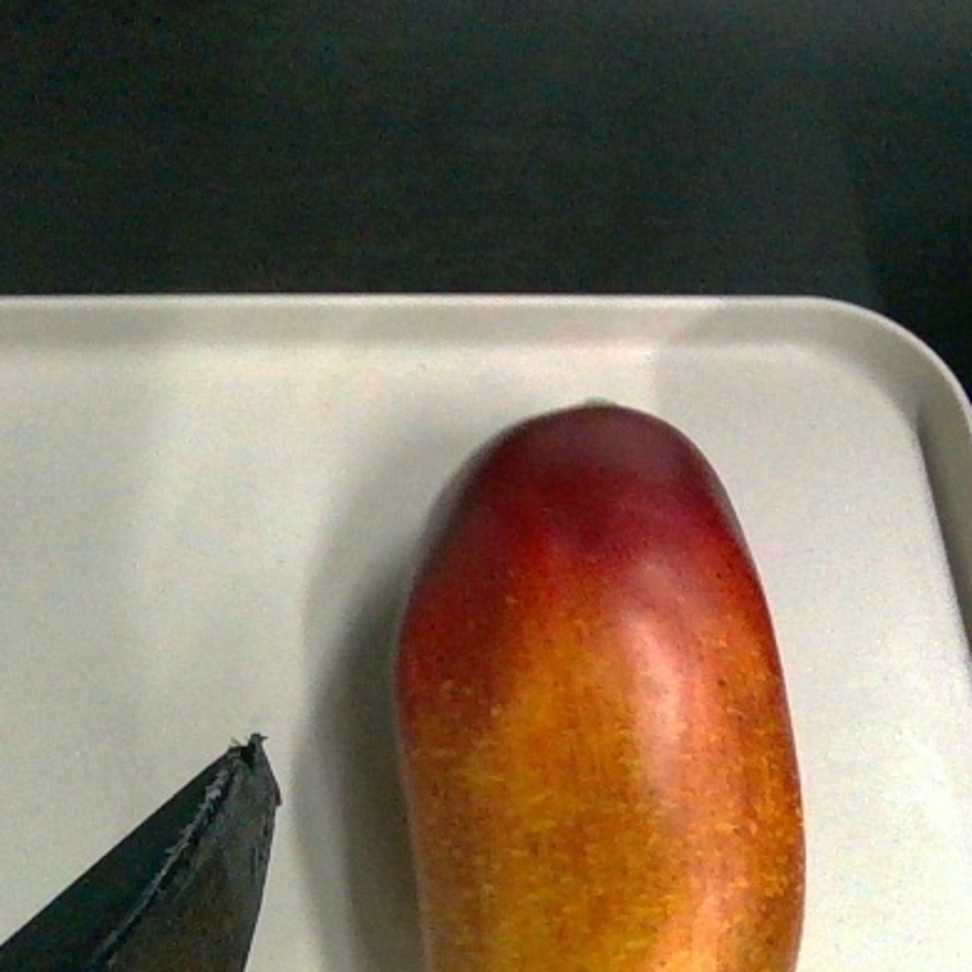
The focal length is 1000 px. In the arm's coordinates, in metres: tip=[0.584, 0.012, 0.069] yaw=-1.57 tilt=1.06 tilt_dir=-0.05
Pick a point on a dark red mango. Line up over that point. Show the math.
Dark red mango: at (601, 759)
Going straight down, the gripper lands at: (638, 827)
Gap right in the image ≈ -0.004 m
Gap up in the image ≈ 0.008 m
Image right, in the arm's axes = (cos(yaw), sin(yaw)) = (cos(-1.57), sin(-1.57)) = (0.001, -1.000)
Image up, in the arm's axes = (-sin(yaw), cos(yaw)) = (1.000, 0.001)
Move = gap right × image right + gap up × image up = -0.004 × (0.001, -1.000) + 0.008 × (1.000, 0.001) = (0.008, 0.004) m
New position = tip + move = (0.584, 0.012) + (0.008, 0.004) = (0.592, 0.016) m
Distance to move = √(0.008² + 0.004²) = 0.009 m
Already lined up (within 0.02 m)? 0.009 < 0.02, so yes
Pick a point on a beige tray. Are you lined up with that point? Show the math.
Beige tray: at (16, 556)
Going straight down, the gripper lands at: (638, 827)
Gap right in the image ≈ -0.115 m
Gap up in the image ≈ 0.066 m
Image right, in the arm's axes = (cos(yaw), sin(yaw)) = (cos(-1.57), sin(-1.57)) = (0.001, -1.000)
Image up, in the arm's axes = (-sin(yaw), cos(yaw)) = (1.000, 0.001)
Move = gap right × image right + gap up × image up = -0.115 × (0.001, -1.000) + 0.066 × (1.000, 0.001) = (0.066, 0.115) m
New position = tip + move = (0.584, 0.012) + (0.066, 0.115) = (0.650, 0.127) m
Distance to move = √(0.066² + 0.115²) = 0.133 m
Lined up (within 0.02 m)? 0.133 ≥ 0.02, so no
